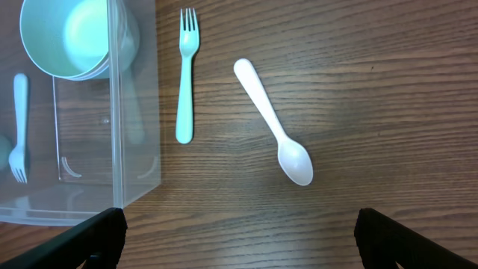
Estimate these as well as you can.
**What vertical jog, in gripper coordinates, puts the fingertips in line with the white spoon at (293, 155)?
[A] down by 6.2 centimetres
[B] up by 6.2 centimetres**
A

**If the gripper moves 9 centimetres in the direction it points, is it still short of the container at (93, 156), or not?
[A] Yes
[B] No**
A

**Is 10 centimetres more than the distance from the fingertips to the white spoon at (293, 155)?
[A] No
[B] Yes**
A

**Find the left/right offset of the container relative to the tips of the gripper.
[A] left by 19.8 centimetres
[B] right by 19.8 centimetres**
A

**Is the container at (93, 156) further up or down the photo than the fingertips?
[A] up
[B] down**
A

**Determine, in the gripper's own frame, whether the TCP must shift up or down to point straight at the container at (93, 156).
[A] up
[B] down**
B

